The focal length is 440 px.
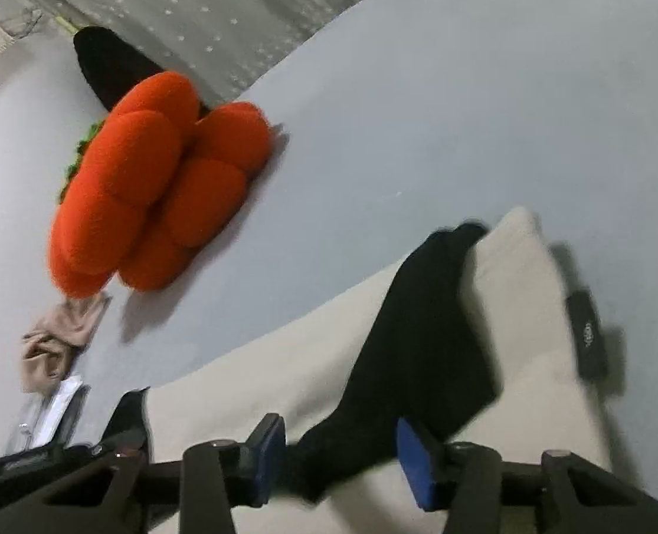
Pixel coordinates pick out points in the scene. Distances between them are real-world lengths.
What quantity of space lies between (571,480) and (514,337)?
80 millimetres

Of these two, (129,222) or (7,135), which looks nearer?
(129,222)

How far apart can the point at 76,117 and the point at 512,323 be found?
2.766 m

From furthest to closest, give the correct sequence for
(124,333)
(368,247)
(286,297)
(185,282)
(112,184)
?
(124,333) → (185,282) → (112,184) → (286,297) → (368,247)

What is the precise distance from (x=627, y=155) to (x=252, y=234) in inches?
15.38

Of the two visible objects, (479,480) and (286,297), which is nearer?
(479,480)

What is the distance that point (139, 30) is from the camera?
2287 mm

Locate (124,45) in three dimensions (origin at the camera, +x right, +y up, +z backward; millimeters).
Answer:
(-1272, 1429, -2295)

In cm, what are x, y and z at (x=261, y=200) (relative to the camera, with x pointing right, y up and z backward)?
(-8.4, 8.5, -54.3)

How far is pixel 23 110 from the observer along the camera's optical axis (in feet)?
6.468

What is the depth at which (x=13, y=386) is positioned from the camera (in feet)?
4.829

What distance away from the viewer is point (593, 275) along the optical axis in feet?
0.548

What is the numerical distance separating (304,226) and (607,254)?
27.8cm

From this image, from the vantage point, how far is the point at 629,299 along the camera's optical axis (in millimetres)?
148

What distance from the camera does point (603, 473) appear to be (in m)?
0.071

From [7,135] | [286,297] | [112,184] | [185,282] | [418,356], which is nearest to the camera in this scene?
[418,356]

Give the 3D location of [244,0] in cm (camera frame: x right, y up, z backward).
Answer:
(-47.8, 152.1, -212.4)

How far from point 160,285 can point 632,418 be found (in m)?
0.620

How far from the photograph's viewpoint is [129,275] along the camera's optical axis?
2.005ft

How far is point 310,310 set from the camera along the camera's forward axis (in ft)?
1.013

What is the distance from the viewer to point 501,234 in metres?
0.187

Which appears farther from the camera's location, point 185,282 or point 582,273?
point 185,282

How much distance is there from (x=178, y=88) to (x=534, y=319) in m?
0.559
